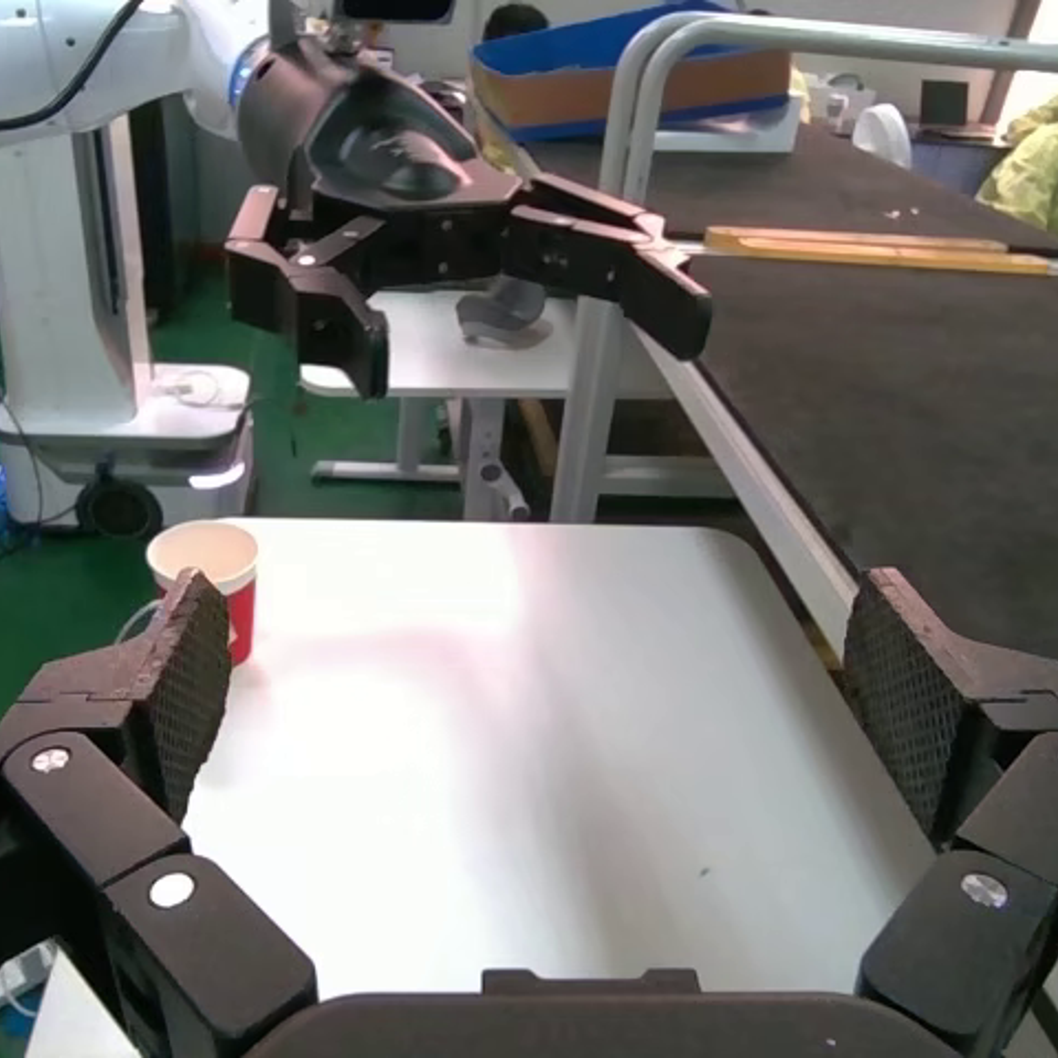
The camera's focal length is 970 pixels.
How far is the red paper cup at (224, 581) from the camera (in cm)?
77.1
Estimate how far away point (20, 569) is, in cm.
215.1
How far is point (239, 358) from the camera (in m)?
3.419
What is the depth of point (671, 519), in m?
1.399
